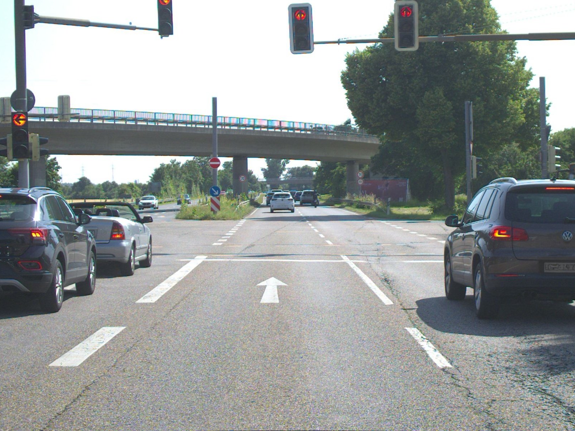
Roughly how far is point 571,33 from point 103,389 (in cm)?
2651

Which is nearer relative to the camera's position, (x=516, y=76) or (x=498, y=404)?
(x=498, y=404)

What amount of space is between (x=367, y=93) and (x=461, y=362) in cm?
6502

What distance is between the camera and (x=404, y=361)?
11.0 metres

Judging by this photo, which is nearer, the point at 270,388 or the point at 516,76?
the point at 270,388

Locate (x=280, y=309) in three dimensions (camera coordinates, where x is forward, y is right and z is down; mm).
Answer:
(15759, -87, 1194)

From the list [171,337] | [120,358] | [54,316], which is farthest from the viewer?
[54,316]

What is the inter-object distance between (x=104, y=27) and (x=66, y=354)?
68.1 feet

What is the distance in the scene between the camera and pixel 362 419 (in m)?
8.27

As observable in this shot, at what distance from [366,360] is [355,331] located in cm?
224

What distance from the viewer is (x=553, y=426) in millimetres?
7960

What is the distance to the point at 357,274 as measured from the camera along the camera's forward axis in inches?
876

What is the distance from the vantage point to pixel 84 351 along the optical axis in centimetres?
1161

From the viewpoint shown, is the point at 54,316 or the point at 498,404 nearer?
the point at 498,404

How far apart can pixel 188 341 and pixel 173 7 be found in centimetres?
2109

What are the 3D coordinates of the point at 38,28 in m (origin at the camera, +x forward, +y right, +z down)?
(29.51, -5.97, -4.44)

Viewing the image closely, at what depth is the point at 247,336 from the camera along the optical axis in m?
12.8

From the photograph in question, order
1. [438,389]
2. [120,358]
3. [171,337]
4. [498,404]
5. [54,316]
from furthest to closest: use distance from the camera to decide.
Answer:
[54,316] → [171,337] → [120,358] → [438,389] → [498,404]

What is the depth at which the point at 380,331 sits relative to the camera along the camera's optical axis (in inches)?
523

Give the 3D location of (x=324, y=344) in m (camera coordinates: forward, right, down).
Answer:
(12.17, 0.37, 1.27)

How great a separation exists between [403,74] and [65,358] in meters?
64.7

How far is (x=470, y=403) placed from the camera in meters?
8.79

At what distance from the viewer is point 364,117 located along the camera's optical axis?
79.4m
